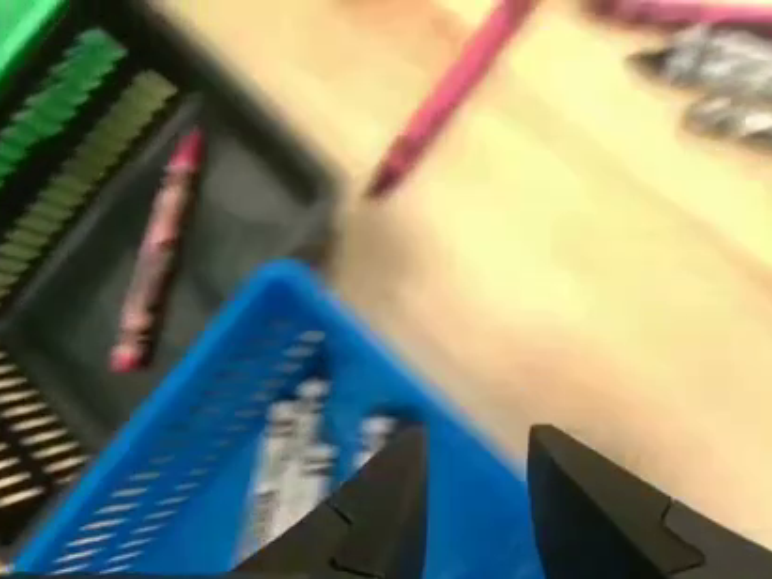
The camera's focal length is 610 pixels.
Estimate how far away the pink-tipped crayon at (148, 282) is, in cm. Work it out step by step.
Actual size ≈ 9.2 cm
Edge pixels: (125, 372), (187, 133)
Size in pixels = √((187 - 125)² + (372 - 133)²) = 247 px
Depth = focal length × actual size / size in pixels = 610 × 9.2 / 247 = 22.7 cm
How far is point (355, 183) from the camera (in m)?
0.220
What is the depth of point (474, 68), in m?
0.210
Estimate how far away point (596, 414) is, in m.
0.199
